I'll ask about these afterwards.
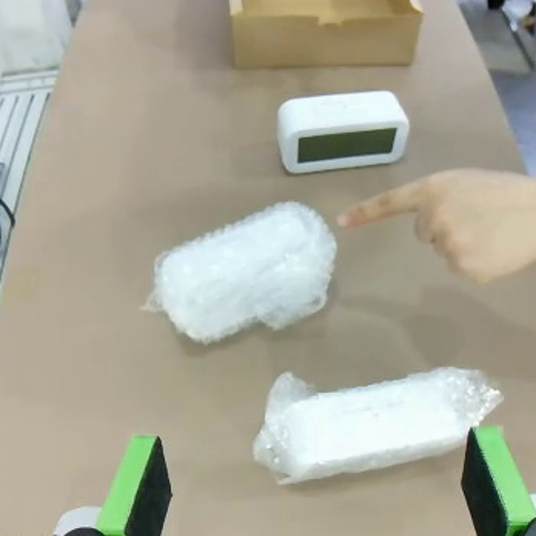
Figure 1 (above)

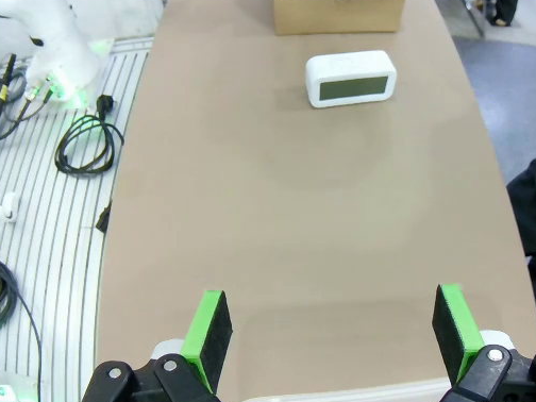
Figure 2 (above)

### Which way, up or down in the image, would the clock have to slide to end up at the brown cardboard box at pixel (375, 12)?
up

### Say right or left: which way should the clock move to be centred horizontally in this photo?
left

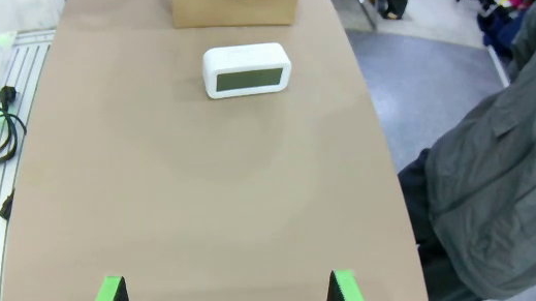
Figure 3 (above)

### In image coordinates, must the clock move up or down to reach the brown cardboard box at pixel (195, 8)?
up

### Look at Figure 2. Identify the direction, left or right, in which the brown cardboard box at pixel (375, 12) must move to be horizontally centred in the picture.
left

